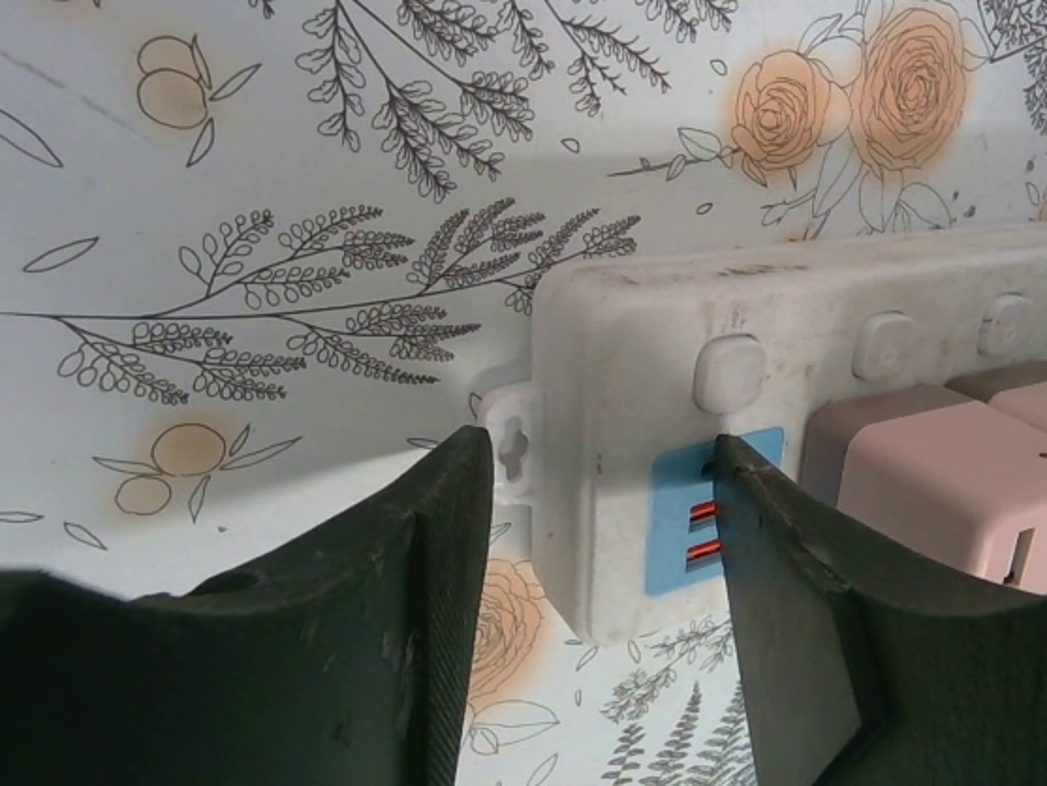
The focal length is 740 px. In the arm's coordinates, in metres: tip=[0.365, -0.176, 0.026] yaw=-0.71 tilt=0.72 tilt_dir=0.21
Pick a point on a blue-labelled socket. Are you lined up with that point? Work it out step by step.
Blue-labelled socket: pixel (694, 521)
Spot straight below the gripper: (600, 445)
Offset right in the picture ≈ 0.017 m
Offset up in the picture ≈ -0.017 m
Picture right, in the arm's axes = (cos(yaw), sin(yaw)) = (cos(-0.71), sin(-0.71)) = (0.758, -0.652)
Picture up, in the arm's axes = (-sin(yaw), cos(yaw)) = (0.652, 0.758)
Move = offset right × picture right + offset up × picture up = 0.017 × (0.758, -0.652) + (-0.017) × (0.652, 0.758) = (0.002, -0.024) m
New position = tip + move = (0.365, -0.176) + (0.002, -0.024) = (0.367, -0.200) m
Distance to move = √(0.002² + (-0.024)²) = 0.024 m
Lined up (within 0.02 m)? 0.024 ≥ 0.02, so no
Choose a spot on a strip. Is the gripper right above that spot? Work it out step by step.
Strip: pixel (903, 303)
Spot straight below the gripper: (600, 445)
Offset right in the picture ≈ 0.069 m
Offset up in the picture ≈ 0.025 m
Picture right, in the arm's axes = (cos(yaw), sin(yaw)) = (cos(-0.71), sin(-0.71)) = (0.758, -0.652)
Picture up, in the arm's axes = (-sin(yaw), cos(yaw)) = (0.652, 0.758)
Move = offset right × picture right + offset up × picture up = 0.069 × (0.758, -0.652) + 0.025 × (0.652, 0.758) = (0.069, -0.026) m
New position = tip + move = (0.365, -0.176) + (0.069, -0.026) = (0.434, -0.202) m
Distance to move = √(0.069² + (-0.026)²) = 0.074 m
Lined up (within 0.02 m)? 0.074 ≥ 0.02, so no
